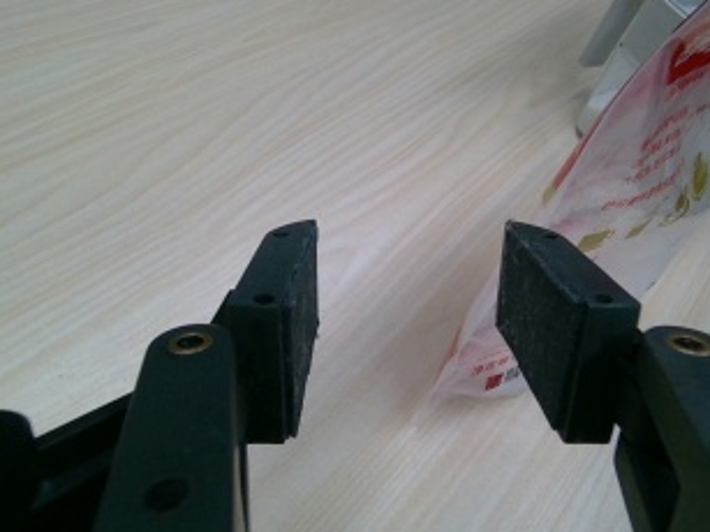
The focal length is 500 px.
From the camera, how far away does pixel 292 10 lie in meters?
0.413

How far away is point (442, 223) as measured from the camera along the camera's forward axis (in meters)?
0.294

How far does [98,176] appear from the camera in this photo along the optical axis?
28.4 cm

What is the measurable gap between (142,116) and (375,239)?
168mm

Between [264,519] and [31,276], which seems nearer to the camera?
[264,519]

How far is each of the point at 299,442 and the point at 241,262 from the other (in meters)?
0.097

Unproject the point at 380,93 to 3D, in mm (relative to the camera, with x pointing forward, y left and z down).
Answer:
(360, -19, -124)

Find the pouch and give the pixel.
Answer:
(685, 137)

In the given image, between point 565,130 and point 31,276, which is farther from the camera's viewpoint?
point 565,130

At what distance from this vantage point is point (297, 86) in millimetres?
353

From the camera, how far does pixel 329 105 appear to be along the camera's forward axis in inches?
13.62

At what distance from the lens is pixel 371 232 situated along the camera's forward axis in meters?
0.283

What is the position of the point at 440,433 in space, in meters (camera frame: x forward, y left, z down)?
(0.220, -0.038, 0.074)

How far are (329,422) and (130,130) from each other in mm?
215

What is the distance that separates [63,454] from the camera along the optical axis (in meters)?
0.066

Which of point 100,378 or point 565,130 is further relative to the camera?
point 565,130

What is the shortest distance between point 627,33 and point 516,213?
0.135 m

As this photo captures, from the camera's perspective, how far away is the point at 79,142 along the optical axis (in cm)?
29.8
